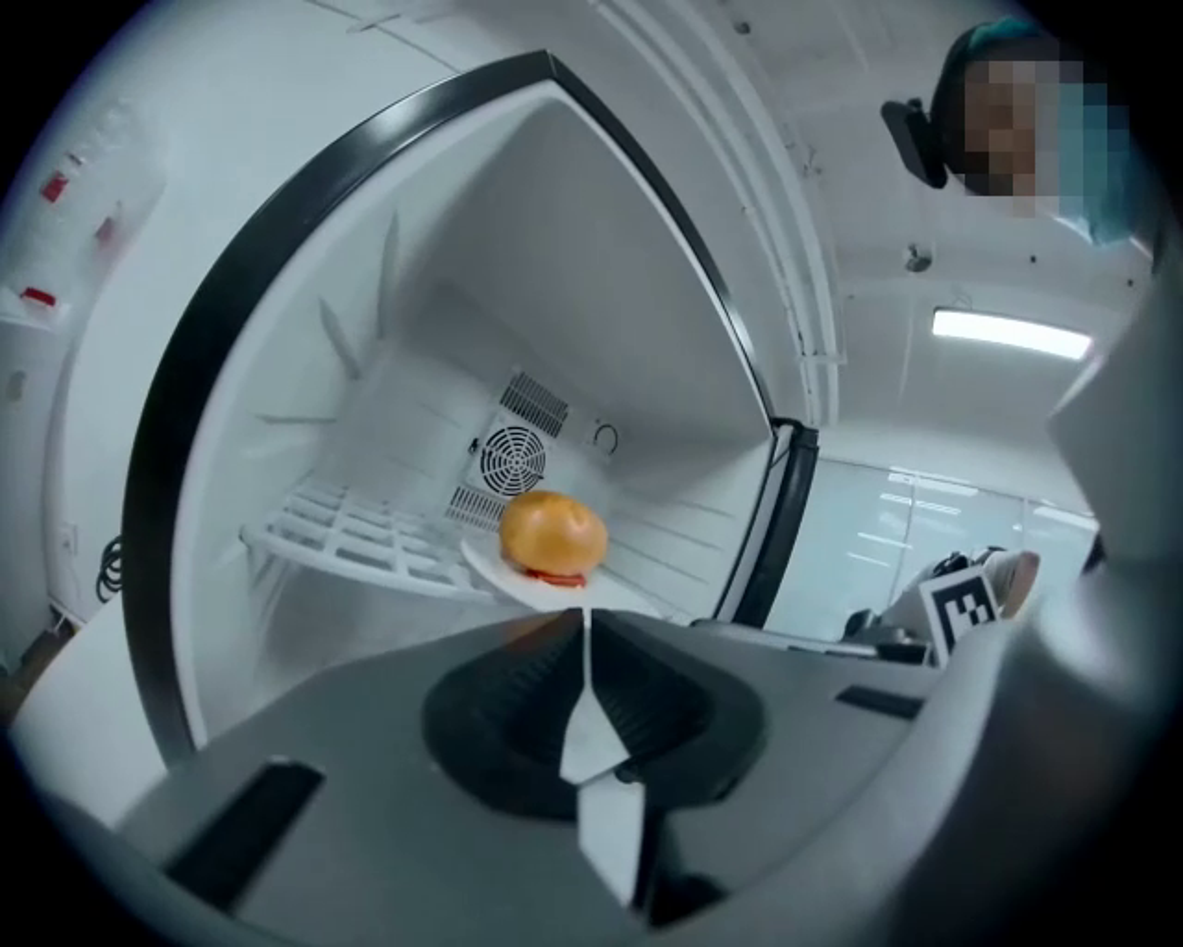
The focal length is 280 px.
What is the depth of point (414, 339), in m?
0.23
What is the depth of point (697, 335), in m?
0.20
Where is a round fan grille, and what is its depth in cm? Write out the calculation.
Pixel: (514, 455)
Edges: (481, 461), (544, 461)
Apparent size = 544 - 481 = 63 px
Real size: about 7.5 cm
Distance = focal length * real size / apparent size = 280 * 7.5 / 63 = 33.3 cm
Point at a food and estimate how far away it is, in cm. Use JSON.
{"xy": [551, 537], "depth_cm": 16.2}
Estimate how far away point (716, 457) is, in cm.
33.6
